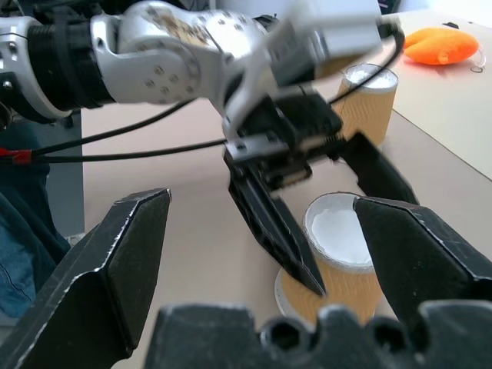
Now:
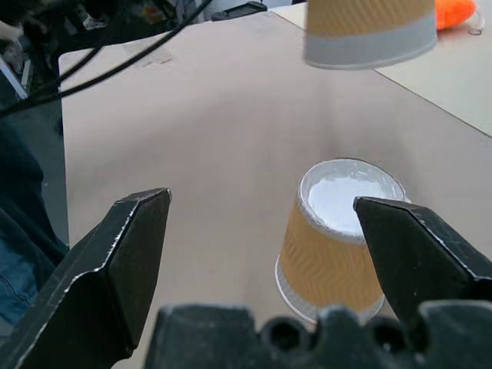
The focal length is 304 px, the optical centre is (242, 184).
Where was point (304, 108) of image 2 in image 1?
hidden
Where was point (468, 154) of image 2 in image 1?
[461, 190]
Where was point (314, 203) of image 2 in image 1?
[317, 232]
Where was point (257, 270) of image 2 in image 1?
[257, 285]
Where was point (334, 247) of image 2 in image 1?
[331, 273]
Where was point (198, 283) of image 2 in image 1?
[202, 293]
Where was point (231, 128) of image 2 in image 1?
hidden
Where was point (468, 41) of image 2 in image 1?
[470, 78]
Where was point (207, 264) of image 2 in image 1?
[212, 276]
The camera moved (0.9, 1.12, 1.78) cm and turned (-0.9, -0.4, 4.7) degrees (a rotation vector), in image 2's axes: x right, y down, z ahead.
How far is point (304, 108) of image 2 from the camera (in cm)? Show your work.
Match in image 1: hidden, so can't triangulate
Estimated depth ≈ 36.0 cm
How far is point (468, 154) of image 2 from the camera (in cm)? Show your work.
Match in image 1: (461, 190)
Lens distortion: small
Corrected for the turn = (461, 190) rotated by (0.9, 0.4, -4.7) degrees = (464, 167)
Disparity in y = 167 - 154 = 13 px
Pixels from centre = 167 - 184 = -17 px
Depth = (focal length × move down - pixels from centre × move ahead) / disparity = (304 × 1.12 - (-17) × 1.78) / 13 = (340.48 - (-30.26)) / 13 = 370.74 / 13 = 28.5 cm
